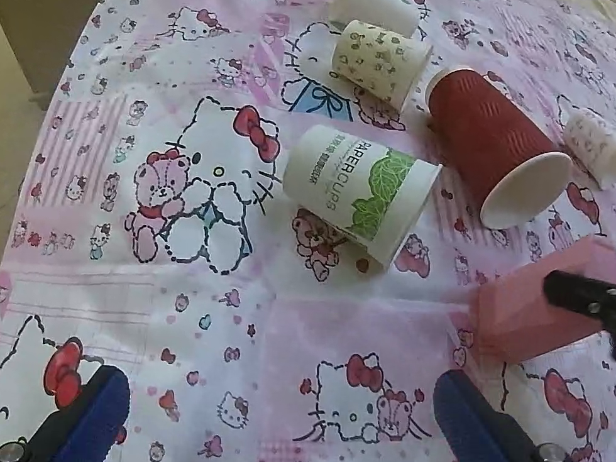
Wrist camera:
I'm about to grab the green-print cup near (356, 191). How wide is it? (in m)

0.055

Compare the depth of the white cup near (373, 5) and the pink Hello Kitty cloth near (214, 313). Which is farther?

white cup

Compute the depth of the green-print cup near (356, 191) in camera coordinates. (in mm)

206

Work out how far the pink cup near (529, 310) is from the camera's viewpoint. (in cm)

18.1

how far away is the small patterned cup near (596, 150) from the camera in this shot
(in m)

0.280

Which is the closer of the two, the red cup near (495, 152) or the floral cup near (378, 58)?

red cup

